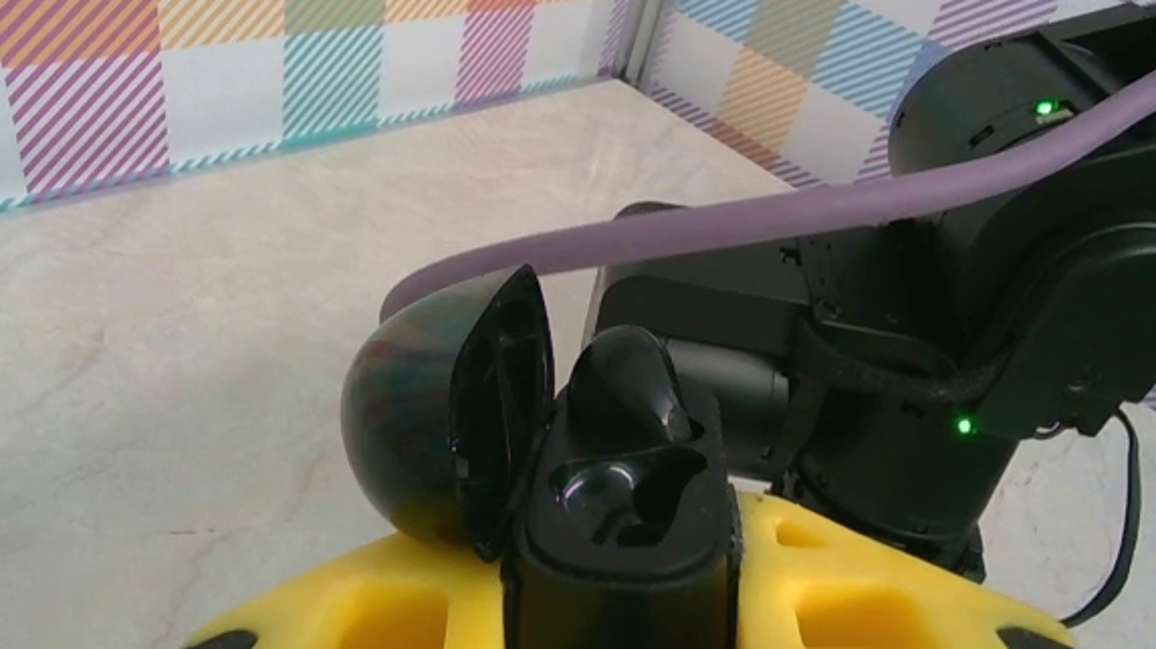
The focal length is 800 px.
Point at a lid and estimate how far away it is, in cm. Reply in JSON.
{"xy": [448, 394], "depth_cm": 7.0}
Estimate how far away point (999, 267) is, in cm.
16.7
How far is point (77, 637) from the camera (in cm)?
30.1
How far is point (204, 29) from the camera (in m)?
0.534
